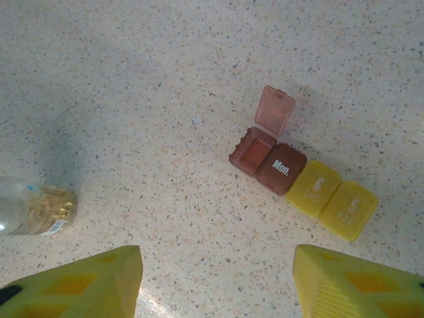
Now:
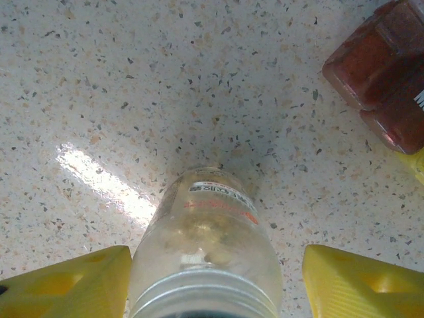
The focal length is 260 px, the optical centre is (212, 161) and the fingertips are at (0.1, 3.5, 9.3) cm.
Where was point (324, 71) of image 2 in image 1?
[234, 163]
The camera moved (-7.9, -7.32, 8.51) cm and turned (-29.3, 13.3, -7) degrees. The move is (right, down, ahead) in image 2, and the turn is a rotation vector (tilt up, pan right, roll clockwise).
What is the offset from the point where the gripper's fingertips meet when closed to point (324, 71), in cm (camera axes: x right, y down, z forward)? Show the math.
Match in image 1: (234, 163)
Lens distortion: small
Without the rotation = (234, 163) rotated by (29.3, -13.3, 7) degrees = (180, 16)
Parallax in x = 180 - 324 = -144 px
Pixels from centre = 180 - 212 = -32 px
Depth = (focal length * move right - pixels from centre * move ahead) / parallax = (260 * (-7.9) - (-32) * 8.51) / (-144) = (-2054 - (-272.32)) / (-144) = -1781.68 / (-144) = 12.4 cm
Right of the camera = (x - centre x) * depth / focal length = (324 - 212) * 12.4 / 260 = 5.3 cm
Down from the camera = (y - centre y) * depth / focal length = (71 - 161) * 12.4 / 260 = -4.3 cm
From the fingertips = (right, down, depth) - fingertips = (5.3, -4.3, 12.4) - (0.1, 3.5, 9.3) = (5.2, -7.8, 3.1) cm
Would the fingertips close on that exact spot? no
